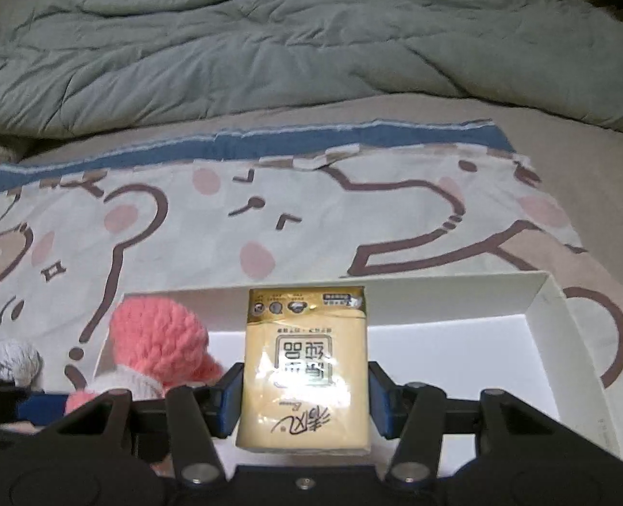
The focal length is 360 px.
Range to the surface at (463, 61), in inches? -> 20.6 inches
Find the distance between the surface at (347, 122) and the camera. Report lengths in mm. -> 488 millimeters
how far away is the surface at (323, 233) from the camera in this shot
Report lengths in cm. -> 32.6 centimeters
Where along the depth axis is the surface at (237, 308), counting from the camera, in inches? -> 9.4 inches
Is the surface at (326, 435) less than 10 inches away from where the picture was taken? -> yes
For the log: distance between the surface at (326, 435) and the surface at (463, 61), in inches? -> 24.9 inches
